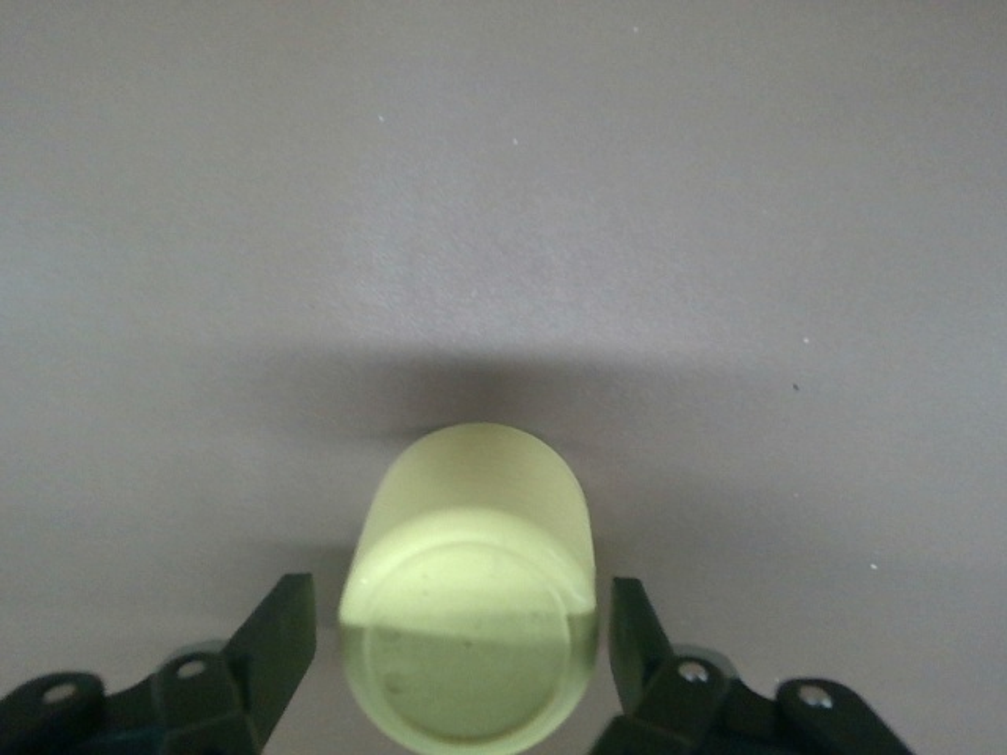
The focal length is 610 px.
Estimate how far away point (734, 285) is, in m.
0.210
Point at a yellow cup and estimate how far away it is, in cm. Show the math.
Position in the image: (469, 606)
Endpoints: (345, 589), (593, 589)
Apparent span = 593 - 345 = 248 px
True span ≈ 5.3 cm
Depth = focal length * true span / apparent span = 610 * 5.3 / 248 = 13.0 cm
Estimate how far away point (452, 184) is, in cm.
20.7
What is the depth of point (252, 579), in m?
0.212
